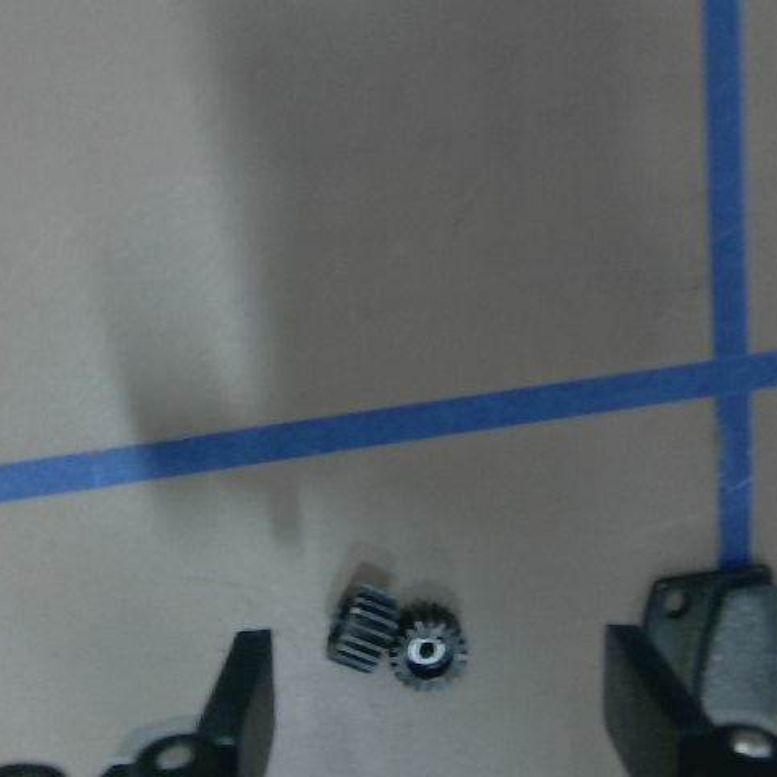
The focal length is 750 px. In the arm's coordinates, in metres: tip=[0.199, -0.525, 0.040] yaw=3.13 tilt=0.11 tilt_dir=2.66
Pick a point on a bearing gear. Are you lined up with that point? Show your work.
Bearing gear: at (429, 651)
Where the gripper would land: (407, 571)
Gap right in the picture: about 0.005 m
Gap up in the picture: about -0.022 m
Picture right, in the arm's axes = (cos(yaw), sin(yaw)) = (cos(3.13), sin(3.13)) = (-1.000, 0.012)
Picture up, in the arm's axes = (-sin(yaw), cos(yaw)) = (-0.012, -1.000)
Move = gap right * picture right + gap up * picture up = 0.005 * (-1.000, 0.012) + (-0.022) * (-0.012, -1.000) = (-0.005, 0.022) m
New position = tip + move = (0.199, -0.525) + (-0.005, 0.022) = (0.194, -0.503) m
Length of the move = sqrt((-0.005)^2 + 0.022^2) = 0.023 m
Lined up (within 0.02 m)? 0.023 >= 0.02, so no
